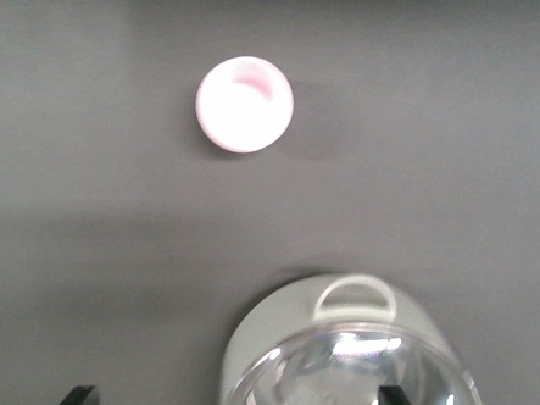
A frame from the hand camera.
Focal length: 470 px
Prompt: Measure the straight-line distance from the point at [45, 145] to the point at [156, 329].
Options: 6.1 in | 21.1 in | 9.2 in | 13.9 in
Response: 9.2 in

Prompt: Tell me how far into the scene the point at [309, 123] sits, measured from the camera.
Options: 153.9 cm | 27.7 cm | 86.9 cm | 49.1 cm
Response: 49.1 cm

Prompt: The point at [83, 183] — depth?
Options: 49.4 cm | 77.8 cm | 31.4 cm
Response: 49.4 cm

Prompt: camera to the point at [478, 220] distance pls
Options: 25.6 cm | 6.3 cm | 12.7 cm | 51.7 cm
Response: 51.7 cm

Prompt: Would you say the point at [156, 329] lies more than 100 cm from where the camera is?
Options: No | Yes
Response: No

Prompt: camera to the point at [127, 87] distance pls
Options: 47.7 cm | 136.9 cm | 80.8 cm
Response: 47.7 cm

